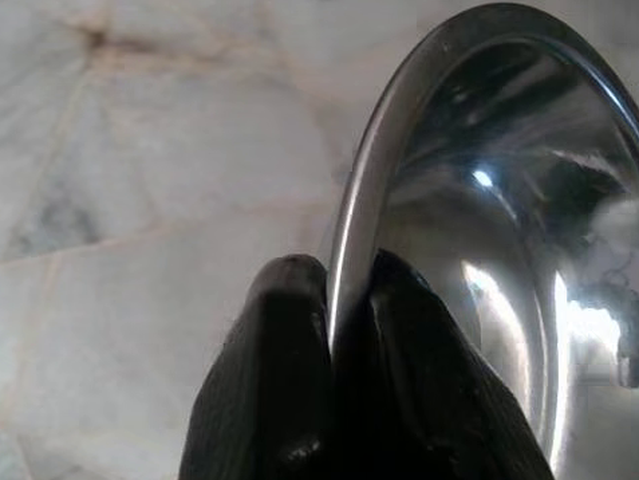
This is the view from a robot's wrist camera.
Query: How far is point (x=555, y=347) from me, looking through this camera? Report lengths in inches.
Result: roughly 7.2 in
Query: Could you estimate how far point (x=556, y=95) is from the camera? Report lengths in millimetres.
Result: roughly 157 mm
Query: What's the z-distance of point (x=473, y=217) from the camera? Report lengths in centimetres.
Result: roughly 16.8 cm
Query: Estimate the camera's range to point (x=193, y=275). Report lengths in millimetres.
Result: roughly 658 mm
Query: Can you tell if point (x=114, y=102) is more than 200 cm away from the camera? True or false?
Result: false
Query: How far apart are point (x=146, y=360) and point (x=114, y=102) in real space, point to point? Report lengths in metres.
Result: roughly 0.327 m
